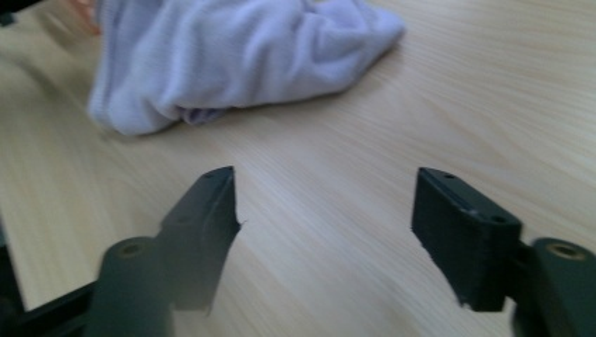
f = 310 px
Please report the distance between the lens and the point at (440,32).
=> 10 inches
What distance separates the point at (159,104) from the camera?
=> 8 inches
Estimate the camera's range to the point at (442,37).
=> 10 inches
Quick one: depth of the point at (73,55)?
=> 13 inches
